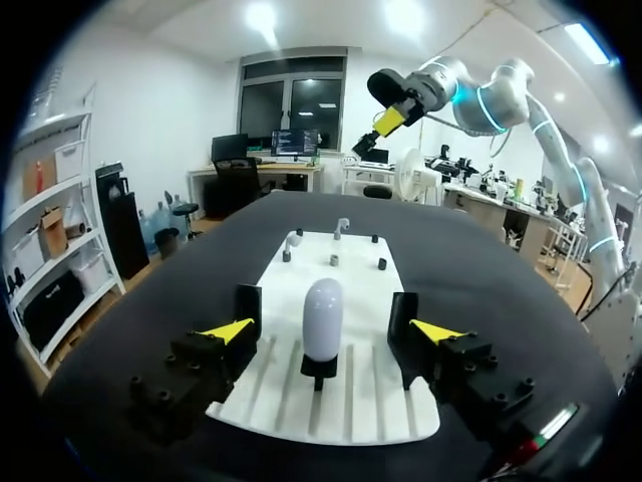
The surface at (272, 115) or the earbud case at (323, 316): which one is nearer the camera?
the earbud case at (323, 316)

Check if the small black stand at (318, 368) is closer to camera than the surface at (282, 67).
yes

What's the camera depth reading for the white board at (354, 283)? A rough figure will do.
23 cm

What is the distance between the earbud case at (323, 316) and the small black stand at (318, 368), measured point to point? A rough figure will do.
3 cm

The surface at (352, 316) and the white board at (354, 283): distance? A rough figure will do.
5 cm

